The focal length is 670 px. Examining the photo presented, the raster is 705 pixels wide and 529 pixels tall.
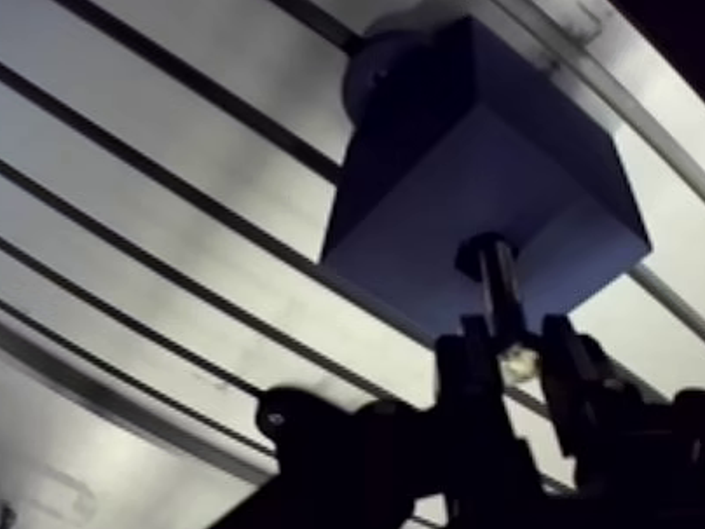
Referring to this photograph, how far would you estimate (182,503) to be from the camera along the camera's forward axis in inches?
18.18

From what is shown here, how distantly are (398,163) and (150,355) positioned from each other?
22.9 cm

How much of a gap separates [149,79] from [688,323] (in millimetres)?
275

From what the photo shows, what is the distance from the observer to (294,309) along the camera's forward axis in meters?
0.326

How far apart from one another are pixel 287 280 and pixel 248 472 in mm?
180

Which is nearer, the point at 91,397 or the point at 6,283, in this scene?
the point at 6,283

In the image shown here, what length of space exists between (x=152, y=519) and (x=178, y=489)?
7.0 cm

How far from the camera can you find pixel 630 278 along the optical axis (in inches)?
11.45

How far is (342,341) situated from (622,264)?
0.561ft

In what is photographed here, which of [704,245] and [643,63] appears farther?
[704,245]

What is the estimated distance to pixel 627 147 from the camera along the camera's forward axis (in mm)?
245

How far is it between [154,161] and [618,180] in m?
0.192

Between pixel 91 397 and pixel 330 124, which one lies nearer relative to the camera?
pixel 330 124

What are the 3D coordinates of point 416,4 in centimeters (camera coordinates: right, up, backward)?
(2.1, 9.1, -22.1)

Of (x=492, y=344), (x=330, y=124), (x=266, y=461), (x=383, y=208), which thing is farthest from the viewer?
(x=266, y=461)

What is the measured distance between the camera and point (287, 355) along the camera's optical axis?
1.151 ft

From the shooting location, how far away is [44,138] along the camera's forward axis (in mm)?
275

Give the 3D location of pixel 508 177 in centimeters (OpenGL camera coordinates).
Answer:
(4.3, 2.4, -18.1)

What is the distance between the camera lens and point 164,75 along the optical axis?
0.250 m

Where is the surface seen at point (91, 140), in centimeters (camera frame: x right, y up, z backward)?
(-11.4, 5.4, -27.4)

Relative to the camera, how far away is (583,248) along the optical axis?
0.636 ft

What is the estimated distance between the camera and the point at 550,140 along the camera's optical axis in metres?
0.186

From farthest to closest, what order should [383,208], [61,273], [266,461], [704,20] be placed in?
[704,20] → [266,461] → [61,273] → [383,208]
